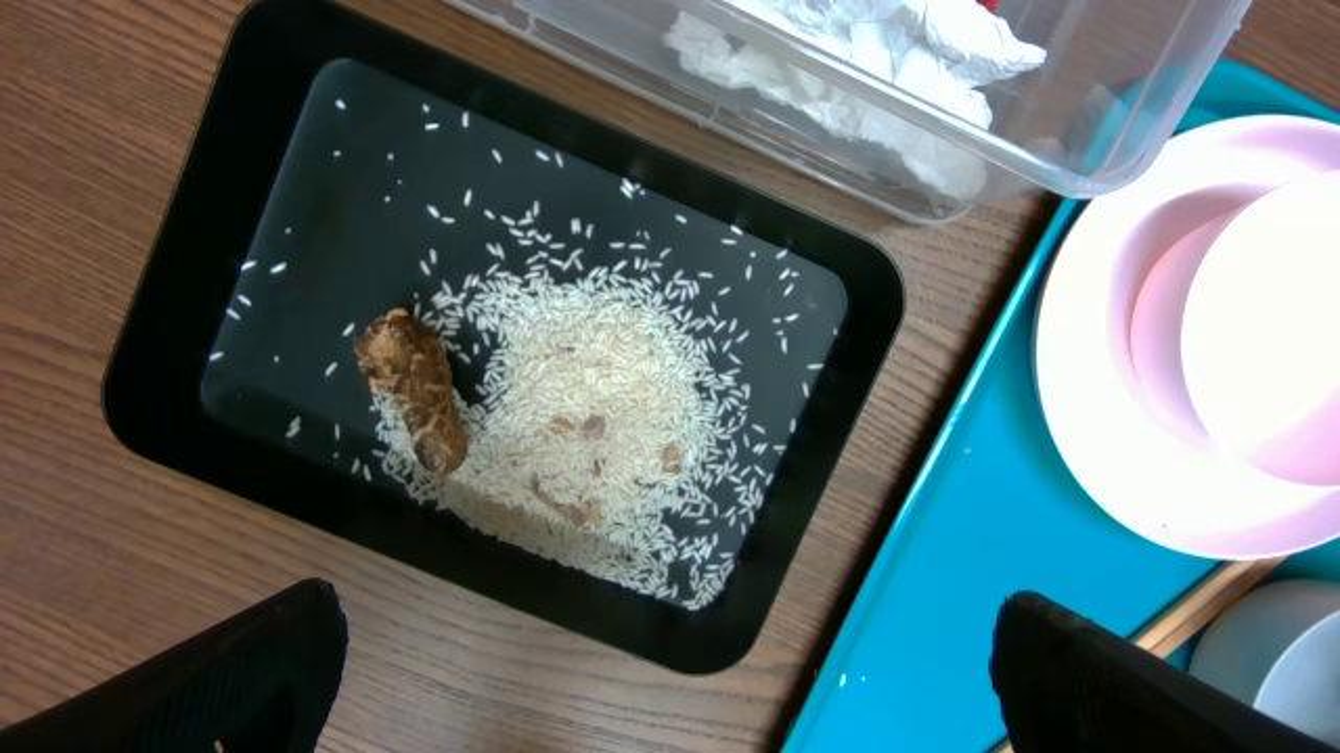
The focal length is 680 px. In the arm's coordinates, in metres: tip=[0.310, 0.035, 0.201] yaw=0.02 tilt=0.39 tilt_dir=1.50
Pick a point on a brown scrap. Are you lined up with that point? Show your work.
Brown scrap: at (398, 348)
Where the gripper would land: (651, 424)
Gap right in the image ≈ -0.101 m
Gap up in the image ≈ 0.032 m
Image right, in the arm's axes = (cos(yaw), sin(yaw)) = (cos(0.02), sin(0.02)) = (1.000, 0.020)
Image up, in the arm's axes = (-sin(yaw), cos(yaw)) = (-0.020, 1.000)
Move = gap right · image right + gap up · image up = -0.101 · (1.000, 0.020) + 0.032 · (-0.020, 1.000) = (-0.102, 0.030) m
New position = tip + move = (0.310, 0.035) + (-0.102, 0.030) = (0.208, 0.065) m
Length of the move = √((-0.102)² + 0.030²) = 0.106 m
Lined up (within 0.02 m)? 0.106 ≥ 0.02, so no
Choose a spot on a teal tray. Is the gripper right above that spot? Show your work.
Teal tray: at (1001, 532)
Where the gripper would land: (651, 424)
Gap right in the image ≈ 0.160 m
Gap up in the image ≈ -0.050 m
Image right, in the arm's axes = (cos(yaw), sin(yaw)) = (cos(0.02), sin(0.02)) = (1.000, 0.020)
Image up, in the arm's axes = (-sin(yaw), cos(yaw)) = (-0.020, 1.000)
Move = gap right · image right + gap up · image up = 0.160 · (1.000, 0.020) + (-0.050) · (-0.020, 1.000) = (0.161, -0.047) m
New position = tip + move = (0.310, 0.035) + (0.161, -0.047) = (0.471, -0.012) m
Length of the move = √(0.161² + (-0.047)²) = 0.168 m
Lined up (within 0.02 m)? 0.168 ≥ 0.02, so no
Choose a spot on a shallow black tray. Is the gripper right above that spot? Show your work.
Shallow black tray: at (296, 34)
Where the gripper would land: (651, 424)
Gap right in the image ≈ -0.139 m
Gap up in the image ≈ 0.153 m
Image right, in the arm's axes = (cos(yaw), sin(yaw)) = (cos(0.02), sin(0.02)) = (1.000, 0.020)
Image up, in the arm's axes = (-sin(yaw), cos(yaw)) = (-0.020, 1.000)
Move = gap right · image right + gap up · image up = -0.139 · (1.000, 0.020) + 0.153 · (-0.020, 1.000) = (-0.142, 0.150) m
New position = tip + move = (0.310, 0.035) + (-0.142, 0.150) = (0.168, 0.185) m
Length of the move = √((-0.142)² + 0.150²) = 0.207 m
Lined up (within 0.02 m)? 0.207 ≥ 0.02, so no
